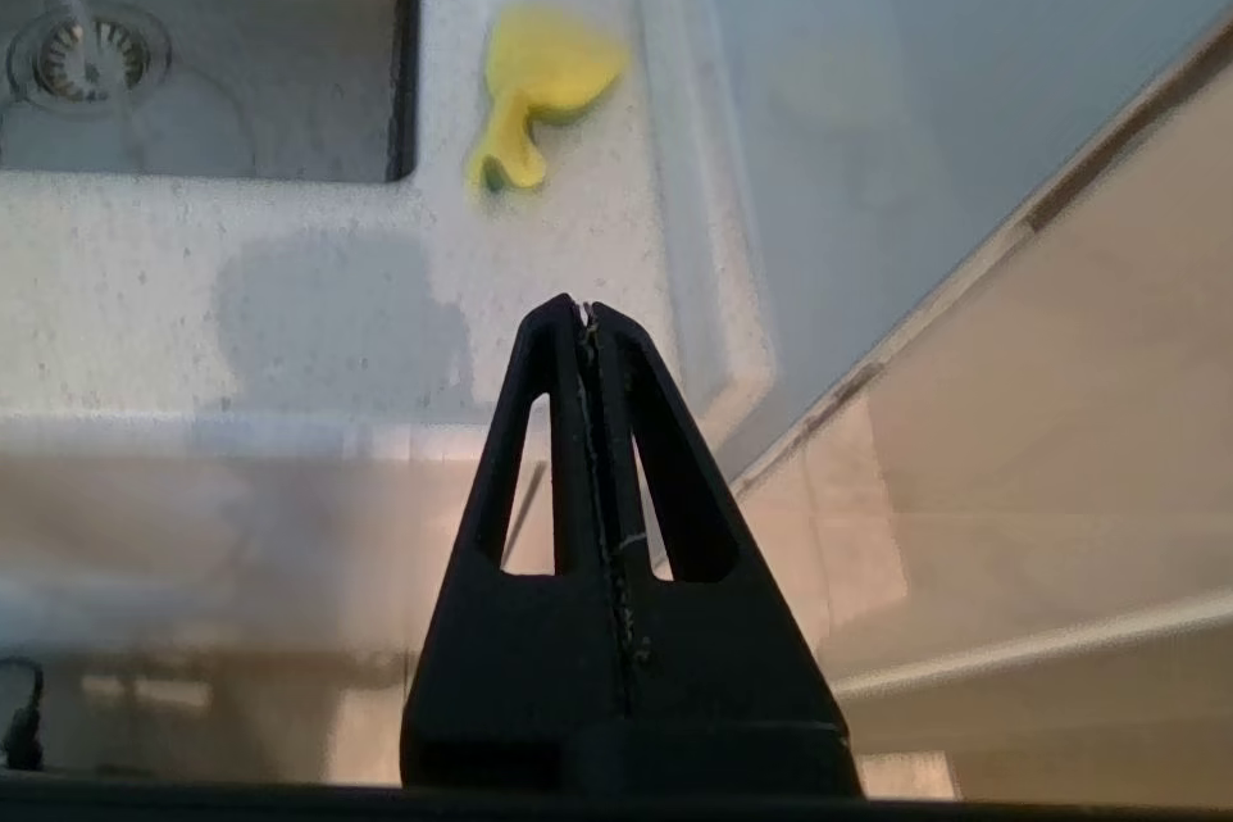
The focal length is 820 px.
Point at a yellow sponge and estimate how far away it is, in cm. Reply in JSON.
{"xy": [555, 63], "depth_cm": 32.6}
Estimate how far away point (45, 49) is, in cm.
60.1
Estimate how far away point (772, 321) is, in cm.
26.6
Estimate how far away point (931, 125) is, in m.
0.185
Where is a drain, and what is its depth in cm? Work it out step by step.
Location: (59, 69)
Endpoints: (8, 64), (168, 57)
Size in pixels = sqrt((168 - 8)^2 + (64 - 57)^2) = 160 px
True size ≈ 11.2 cm
Depth = focal length * true size / size in pixels = 820 * 11.2 / 160 = 57.4 cm
